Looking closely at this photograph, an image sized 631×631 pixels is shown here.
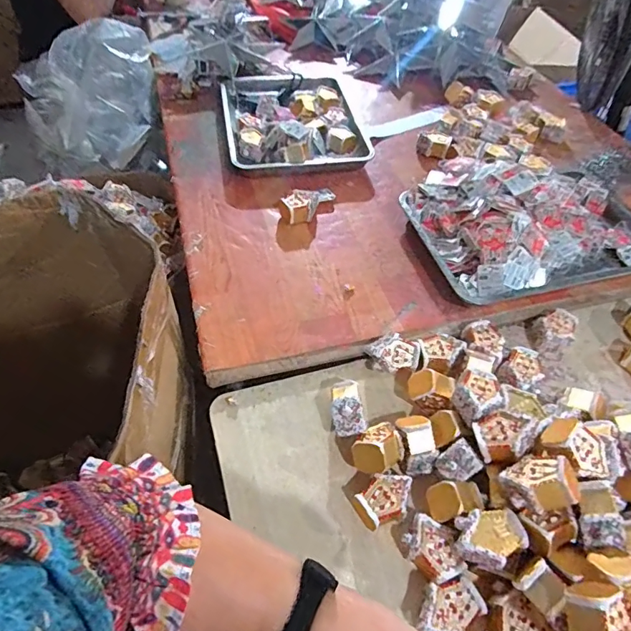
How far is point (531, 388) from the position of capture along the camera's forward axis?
0.75m

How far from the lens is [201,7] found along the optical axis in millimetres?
1731

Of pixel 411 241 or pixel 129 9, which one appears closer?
pixel 411 241

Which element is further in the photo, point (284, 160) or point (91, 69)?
point (91, 69)

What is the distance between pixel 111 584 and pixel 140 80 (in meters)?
1.47

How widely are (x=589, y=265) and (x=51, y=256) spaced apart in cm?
107.9

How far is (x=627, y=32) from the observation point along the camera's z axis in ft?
3.92

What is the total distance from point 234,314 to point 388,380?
0.30 m

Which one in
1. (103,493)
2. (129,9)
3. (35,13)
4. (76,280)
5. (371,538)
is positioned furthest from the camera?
(129,9)

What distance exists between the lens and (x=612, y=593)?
474 millimetres

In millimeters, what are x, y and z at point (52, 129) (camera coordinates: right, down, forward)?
(-791, -559, 1397)

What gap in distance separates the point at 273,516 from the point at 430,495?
8.69 inches

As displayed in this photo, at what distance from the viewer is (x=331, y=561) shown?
0.60 metres

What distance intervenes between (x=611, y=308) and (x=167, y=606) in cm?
96.3

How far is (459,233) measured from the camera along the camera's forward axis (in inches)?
36.44

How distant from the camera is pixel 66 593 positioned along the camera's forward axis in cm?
21.4

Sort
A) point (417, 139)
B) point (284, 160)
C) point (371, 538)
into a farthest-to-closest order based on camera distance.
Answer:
point (417, 139) → point (284, 160) → point (371, 538)

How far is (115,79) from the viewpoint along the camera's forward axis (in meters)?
1.35

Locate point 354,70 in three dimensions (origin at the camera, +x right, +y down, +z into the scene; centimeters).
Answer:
(12.4, -78.2, 149.2)

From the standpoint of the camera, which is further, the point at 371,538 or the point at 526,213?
the point at 526,213

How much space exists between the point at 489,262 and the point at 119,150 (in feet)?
3.87

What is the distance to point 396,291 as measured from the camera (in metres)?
0.89

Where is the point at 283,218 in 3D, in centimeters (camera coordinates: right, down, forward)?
(-7.0, -20.9, 100.1)
